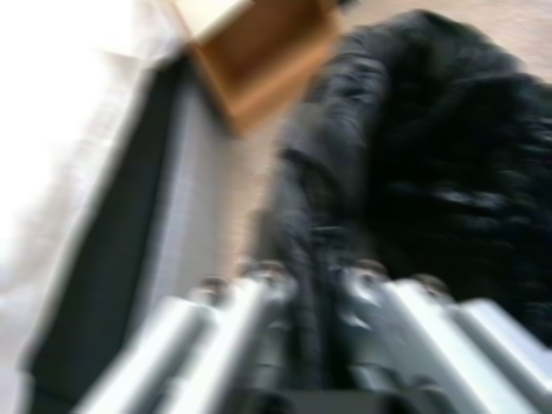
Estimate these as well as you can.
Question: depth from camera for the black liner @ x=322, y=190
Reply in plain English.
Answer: Roughly 116 mm from the viewpoint.

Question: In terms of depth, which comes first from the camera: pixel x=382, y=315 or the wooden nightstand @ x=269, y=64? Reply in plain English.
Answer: Closer: pixel x=382, y=315

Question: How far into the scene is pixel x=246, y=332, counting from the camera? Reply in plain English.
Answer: It's 72 mm away.

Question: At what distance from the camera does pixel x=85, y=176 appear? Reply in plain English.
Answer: I'd estimate 416 mm.

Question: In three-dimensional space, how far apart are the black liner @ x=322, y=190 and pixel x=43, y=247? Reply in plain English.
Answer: Somewhere around 364 mm.

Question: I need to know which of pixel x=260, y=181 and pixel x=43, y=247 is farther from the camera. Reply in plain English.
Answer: That's pixel x=260, y=181.

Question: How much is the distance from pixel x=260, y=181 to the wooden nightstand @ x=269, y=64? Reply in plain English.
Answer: About 376 mm, straight-line.

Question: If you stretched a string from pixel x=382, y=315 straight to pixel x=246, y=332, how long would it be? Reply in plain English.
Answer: Around 41 mm, point to point.

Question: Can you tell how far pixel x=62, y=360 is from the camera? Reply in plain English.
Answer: It's 353 mm away.

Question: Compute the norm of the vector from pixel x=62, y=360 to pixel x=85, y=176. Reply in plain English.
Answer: approx 192 mm

